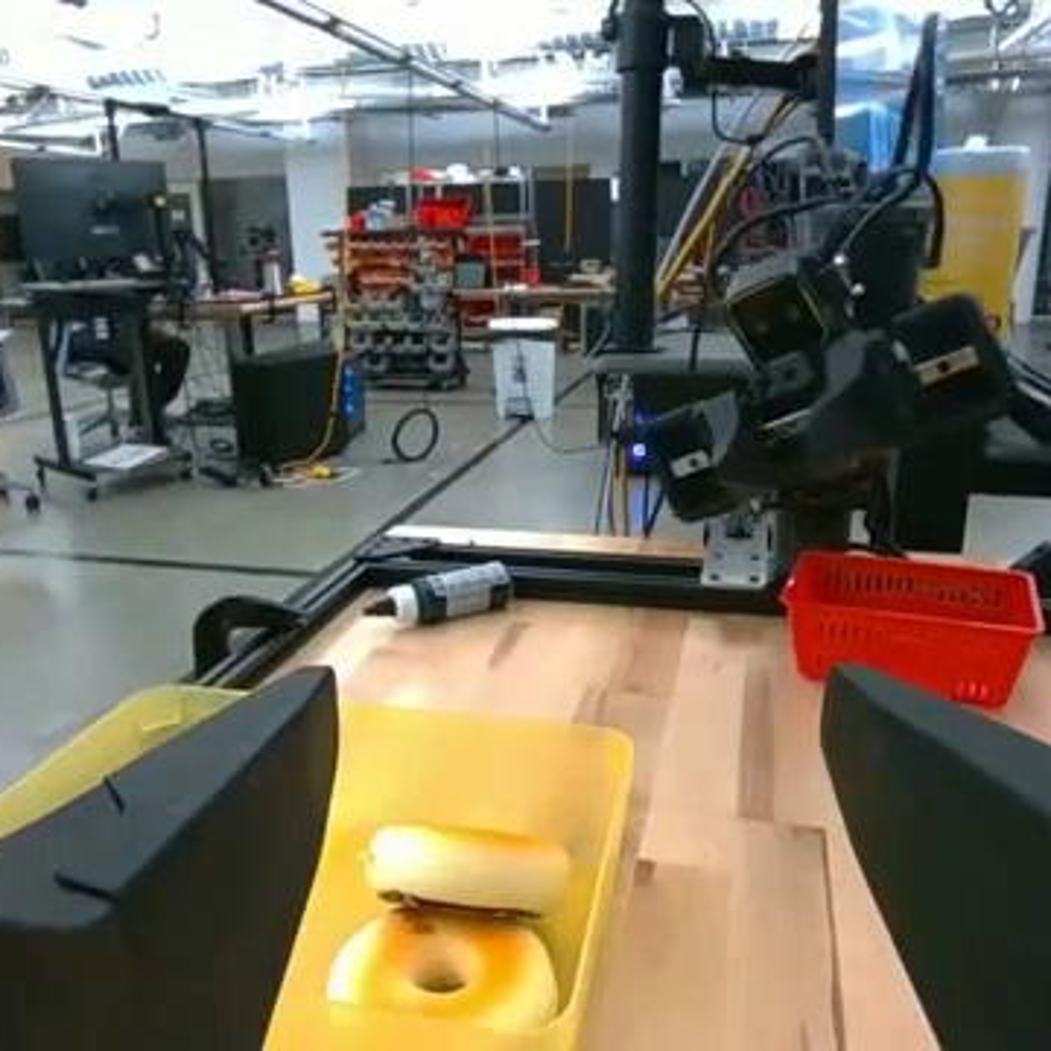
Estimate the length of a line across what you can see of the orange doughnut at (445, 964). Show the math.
Real size: about 7.9 cm
Edges: (341, 951), (555, 982)
Size in pixels = sqrt((555 - 341)^2 + (982 - 951)^2) = 216 px
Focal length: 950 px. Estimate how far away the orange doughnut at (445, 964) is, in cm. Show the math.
Depth = focal length * real size / size in pixels = 950 * 7.9 / 216 = 34.7 cm
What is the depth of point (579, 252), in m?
5.394
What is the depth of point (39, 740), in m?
2.295
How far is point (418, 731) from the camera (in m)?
0.468
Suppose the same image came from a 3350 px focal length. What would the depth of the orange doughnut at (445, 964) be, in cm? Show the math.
Depth = focal length * real size / size in pixels = 3350 * 7.9 / 216 = 122.5 cm
